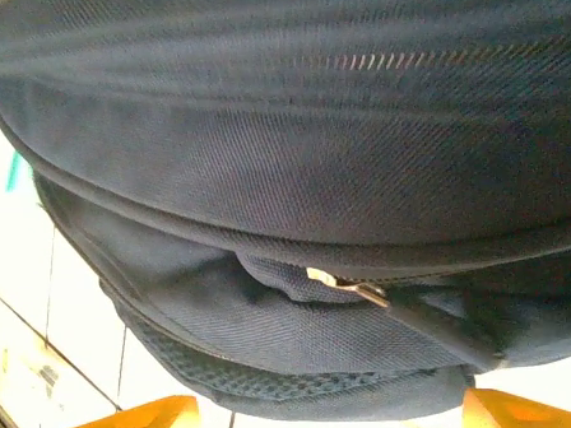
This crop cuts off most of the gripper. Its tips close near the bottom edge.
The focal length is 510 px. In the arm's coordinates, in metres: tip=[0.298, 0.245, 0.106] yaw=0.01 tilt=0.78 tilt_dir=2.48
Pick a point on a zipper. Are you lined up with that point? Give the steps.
Zipper: at (453, 333)
Where the gripper would land if lowered vertically: (407, 379)
Gap right in the picture ≈ 0.013 m
Gap up in the picture ≈ 0.013 m
Picture right, in the arm's axes = (cos(yaw), sin(yaw)) = (cos(0.01), sin(0.01)) = (1.000, 0.010)
Picture up, in the arm's axes = (-sin(yaw), cos(yaw)) = (-0.010, 1.000)
Move = gap right · picture right + gap up · picture up = 0.013 · (1.000, 0.010) + 0.013 · (-0.010, 1.000) = (0.013, 0.013) m
Target = tip + move = (0.298, 0.245) + (0.013, 0.013) = (0.311, 0.258) m
Distance to move = √(0.013² + 0.013²) = 0.018 m
Lined up (within 0.02 m)? 0.018 < 0.02, so yes
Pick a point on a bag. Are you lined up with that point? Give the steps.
Bag: at (371, 164)
Where the gripper would land if lowered vertically: (407, 379)
Gap right in the picture ≈ 0.005 m (measured in the arm's xy plane; from this camera angle, the point appears left of the landing spot)
Gap up in the picture ≈ 0.048 m
Picture right, in the arm's axes = (cos(yaw), sin(yaw)) = (cos(0.01), sin(0.01)) = (1.000, 0.010)
Picture up, in the arm's axes = (-sin(yaw), cos(yaw)) = (-0.010, 1.000)
Move = gap right · picture right + gap up · picture up = 0.005 · (1.000, 0.010) + 0.048 · (-0.010, 1.000) = (0.005, 0.048) m
Target = tip + move = (0.298, 0.245) + (0.005, 0.048) = (0.303, 0.293) m
Distance to move = √(0.005² + 0.048²) = 0.048 m
Lined up (within 0.02 m)? 0.048 ≥ 0.02, so no
